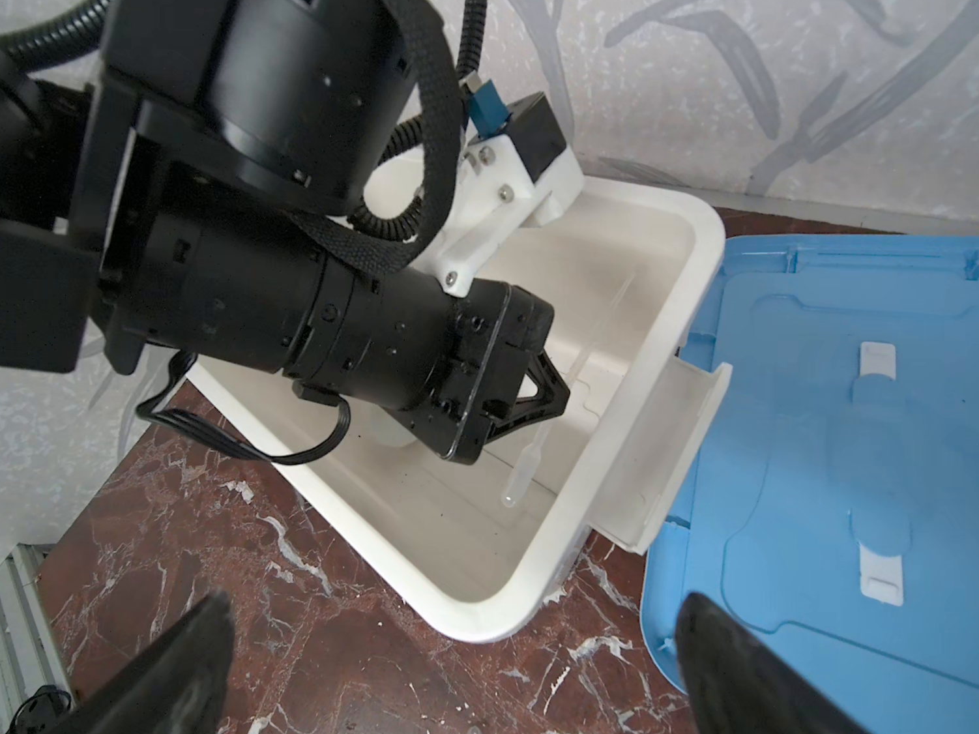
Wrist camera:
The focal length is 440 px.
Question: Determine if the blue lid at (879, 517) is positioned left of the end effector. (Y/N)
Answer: N

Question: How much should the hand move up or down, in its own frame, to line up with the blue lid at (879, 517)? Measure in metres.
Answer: down 0.118

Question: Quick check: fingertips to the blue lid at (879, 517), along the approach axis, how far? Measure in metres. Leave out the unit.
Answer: 0.138

